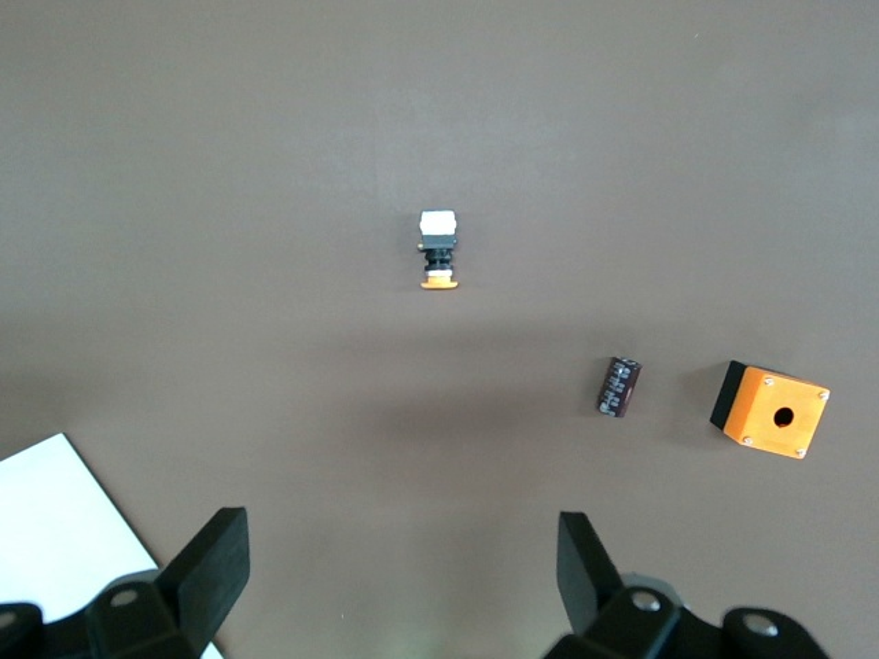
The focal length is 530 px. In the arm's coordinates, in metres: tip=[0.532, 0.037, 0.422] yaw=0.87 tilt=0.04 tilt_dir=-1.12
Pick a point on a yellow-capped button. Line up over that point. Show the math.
Yellow-capped button: at (438, 249)
Going straight down, the gripper lands at: (436, 325)
Error right in the image ≈ 0.006 m
Error up in the image ≈ 0.083 m
Image right, in the arm's axes = (cos(yaw), sin(yaw)) = (cos(0.87), sin(0.87)) = (0.645, 0.764)
Image up, in the arm's axes = (-sin(yaw), cos(yaw)) = (-0.764, 0.645)
Move = error right * image right + error up * image up = 0.006 * (0.645, 0.764) + 0.083 * (-0.764, 0.645) = (-0.060, 0.058) m
New position = tip + move = (0.532, 0.037) + (-0.060, 0.058) = (0.472, 0.095) m
Length of the move = sqrt((-0.060)^2 + 0.058^2) = 0.083 m
Lined up to begin with (within 0.02 m)? 0.083 >= 0.02, so no
